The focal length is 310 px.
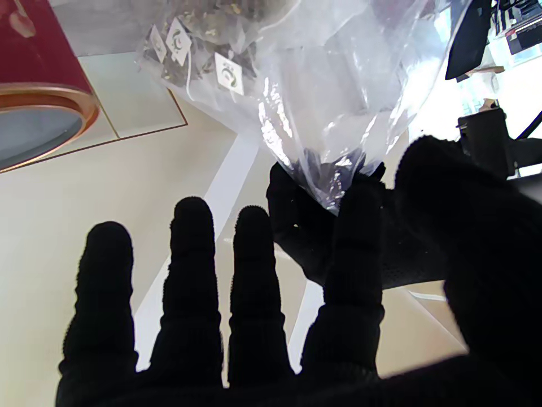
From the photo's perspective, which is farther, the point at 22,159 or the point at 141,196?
the point at 141,196

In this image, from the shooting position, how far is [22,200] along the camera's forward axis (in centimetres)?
35.3

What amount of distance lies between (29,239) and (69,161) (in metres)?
0.10

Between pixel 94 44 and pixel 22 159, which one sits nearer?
pixel 22 159

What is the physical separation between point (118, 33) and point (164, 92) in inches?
4.22

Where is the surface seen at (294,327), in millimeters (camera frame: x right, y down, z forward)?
(38, 201, 499)

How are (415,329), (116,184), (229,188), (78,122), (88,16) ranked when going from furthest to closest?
(415,329) > (229,188) > (116,184) > (88,16) > (78,122)

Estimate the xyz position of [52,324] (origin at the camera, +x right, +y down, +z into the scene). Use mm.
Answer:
(-248, 137, 342)

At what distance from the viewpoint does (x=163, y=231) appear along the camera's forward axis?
17.14 inches

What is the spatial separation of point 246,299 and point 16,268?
345 mm

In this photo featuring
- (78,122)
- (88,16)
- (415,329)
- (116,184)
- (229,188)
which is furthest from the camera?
(415,329)

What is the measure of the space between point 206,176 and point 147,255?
15.3 cm

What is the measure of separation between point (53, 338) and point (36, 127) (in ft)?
0.95

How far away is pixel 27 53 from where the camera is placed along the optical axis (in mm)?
110

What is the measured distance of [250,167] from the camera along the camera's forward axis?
54.9cm

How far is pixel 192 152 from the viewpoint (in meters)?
0.49

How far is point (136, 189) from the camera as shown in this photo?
42.9 cm

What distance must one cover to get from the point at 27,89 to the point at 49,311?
1.085ft

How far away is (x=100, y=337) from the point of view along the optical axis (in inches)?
4.18

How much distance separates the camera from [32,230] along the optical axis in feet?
1.16

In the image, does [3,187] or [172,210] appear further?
[172,210]

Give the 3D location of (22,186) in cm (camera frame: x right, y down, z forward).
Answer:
(-29.3, -2.0, 35.6)

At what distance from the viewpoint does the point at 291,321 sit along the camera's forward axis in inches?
19.64
